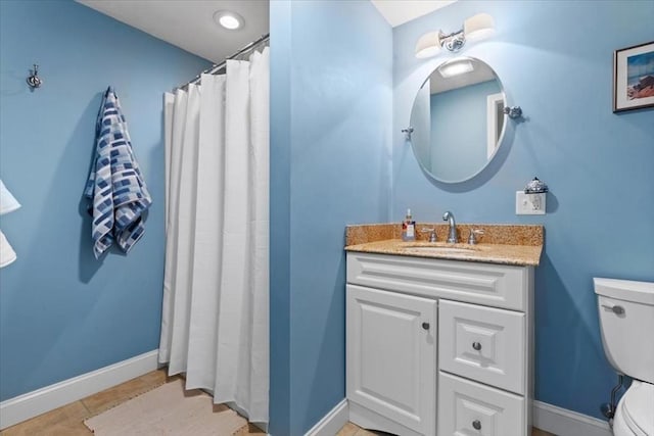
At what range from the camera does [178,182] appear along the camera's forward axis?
188cm

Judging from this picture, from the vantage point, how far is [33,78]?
1477mm

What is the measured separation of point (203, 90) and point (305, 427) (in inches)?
70.1

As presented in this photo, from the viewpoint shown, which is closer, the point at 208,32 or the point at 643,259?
the point at 643,259

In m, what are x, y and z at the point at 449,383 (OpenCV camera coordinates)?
(0.49, 0.66, 1.15)

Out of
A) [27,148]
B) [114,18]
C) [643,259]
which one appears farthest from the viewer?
[114,18]

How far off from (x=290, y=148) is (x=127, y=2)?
1.43 m

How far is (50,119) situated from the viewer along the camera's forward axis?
1.55 metres

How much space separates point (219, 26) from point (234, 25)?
0.34 feet

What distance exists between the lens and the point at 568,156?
1.39m

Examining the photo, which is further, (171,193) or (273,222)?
(171,193)

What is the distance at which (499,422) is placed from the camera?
106cm

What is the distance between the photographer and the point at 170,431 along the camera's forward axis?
138 cm

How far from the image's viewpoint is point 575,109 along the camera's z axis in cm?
138

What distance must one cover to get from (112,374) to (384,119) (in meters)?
2.30

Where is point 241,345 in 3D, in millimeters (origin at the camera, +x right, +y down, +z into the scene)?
(-427, 639, 1452)

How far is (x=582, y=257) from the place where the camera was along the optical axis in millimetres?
1351

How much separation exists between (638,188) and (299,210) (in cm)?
145

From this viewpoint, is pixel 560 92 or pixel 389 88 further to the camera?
pixel 389 88

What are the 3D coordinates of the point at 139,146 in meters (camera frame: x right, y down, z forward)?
(-1.23, -0.47, 1.90)

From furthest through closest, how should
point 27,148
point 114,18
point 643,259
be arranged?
point 114,18 → point 27,148 → point 643,259

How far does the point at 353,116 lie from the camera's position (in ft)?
5.08

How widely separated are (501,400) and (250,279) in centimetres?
113
